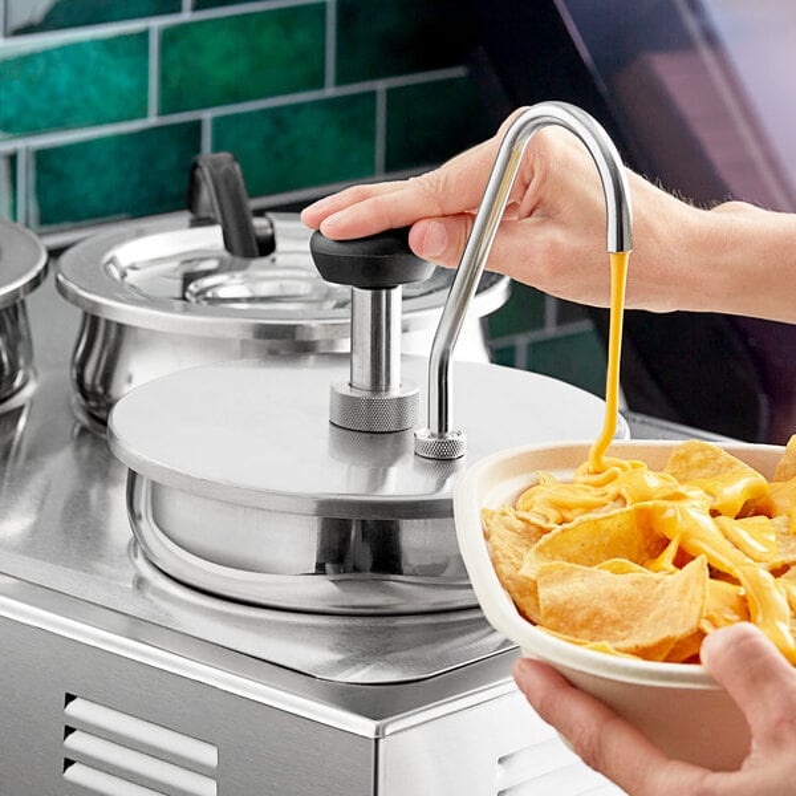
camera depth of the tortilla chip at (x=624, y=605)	95 cm
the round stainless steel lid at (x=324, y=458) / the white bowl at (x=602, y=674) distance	25 cm
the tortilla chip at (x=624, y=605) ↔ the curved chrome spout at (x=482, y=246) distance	22 cm
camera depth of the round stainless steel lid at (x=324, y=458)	113 cm
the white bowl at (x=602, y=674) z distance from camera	92 cm
